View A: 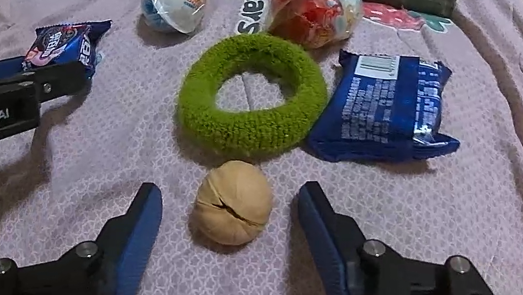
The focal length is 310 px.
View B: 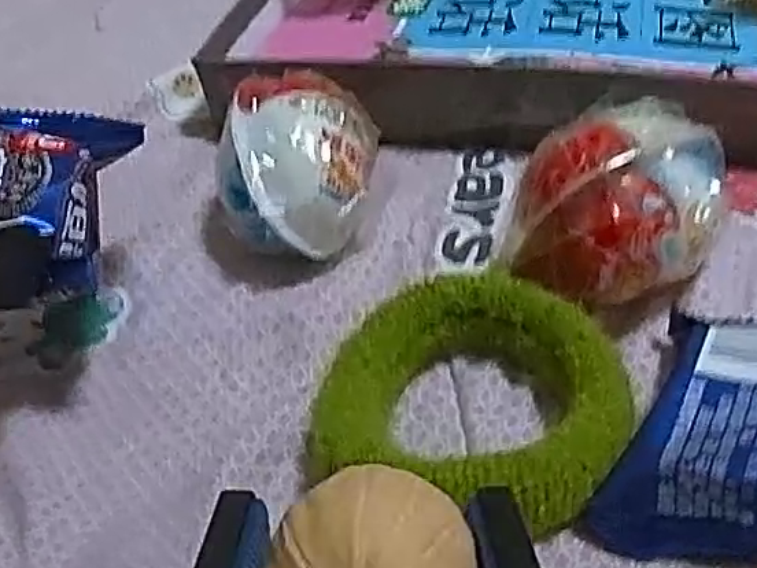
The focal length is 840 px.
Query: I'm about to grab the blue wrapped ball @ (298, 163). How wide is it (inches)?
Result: 1.9 inches
